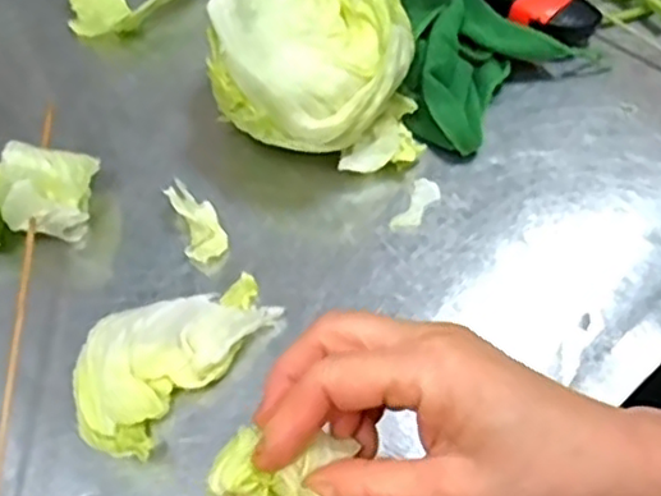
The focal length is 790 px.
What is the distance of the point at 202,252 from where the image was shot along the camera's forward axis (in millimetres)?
438

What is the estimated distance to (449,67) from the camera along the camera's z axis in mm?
471

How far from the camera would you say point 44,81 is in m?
0.51

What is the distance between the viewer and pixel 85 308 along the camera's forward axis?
42.9cm

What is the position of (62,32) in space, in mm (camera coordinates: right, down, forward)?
(-178, -142, 518)

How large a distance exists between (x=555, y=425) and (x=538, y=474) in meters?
0.02

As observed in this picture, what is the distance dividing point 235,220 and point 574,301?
191 mm

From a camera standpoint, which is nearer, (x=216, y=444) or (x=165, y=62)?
(x=216, y=444)

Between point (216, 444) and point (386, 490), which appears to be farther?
point (216, 444)

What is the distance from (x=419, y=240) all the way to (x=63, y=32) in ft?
0.91

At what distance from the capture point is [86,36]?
51.8 centimetres

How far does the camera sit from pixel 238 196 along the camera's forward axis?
464 mm

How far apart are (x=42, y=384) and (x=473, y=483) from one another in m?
0.24

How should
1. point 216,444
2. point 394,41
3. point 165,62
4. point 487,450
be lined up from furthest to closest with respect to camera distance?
point 165,62 > point 394,41 > point 216,444 > point 487,450

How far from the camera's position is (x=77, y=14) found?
52.3 centimetres

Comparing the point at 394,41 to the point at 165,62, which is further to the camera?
the point at 165,62

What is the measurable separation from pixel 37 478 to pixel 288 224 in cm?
18.8

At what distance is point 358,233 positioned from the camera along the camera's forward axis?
0.45 meters

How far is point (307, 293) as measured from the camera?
42.7cm

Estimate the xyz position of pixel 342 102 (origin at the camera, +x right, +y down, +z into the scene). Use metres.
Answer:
(0.006, -0.077, 0.422)

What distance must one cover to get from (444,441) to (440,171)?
23.1 centimetres

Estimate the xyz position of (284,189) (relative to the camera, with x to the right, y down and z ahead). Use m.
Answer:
(-0.027, -0.035, 0.472)

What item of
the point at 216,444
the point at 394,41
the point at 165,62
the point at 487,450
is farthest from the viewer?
the point at 165,62
